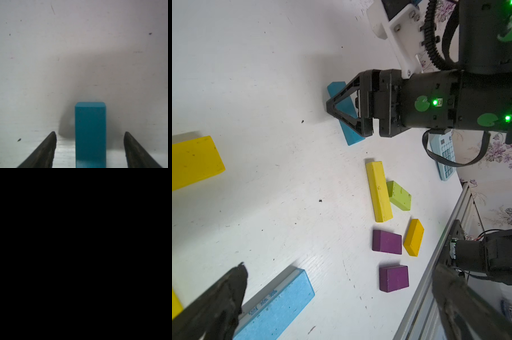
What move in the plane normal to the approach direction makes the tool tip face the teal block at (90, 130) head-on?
0.2 centimeters to the right, 1.3 centimeters up
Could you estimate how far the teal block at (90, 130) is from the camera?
8.7 centimeters
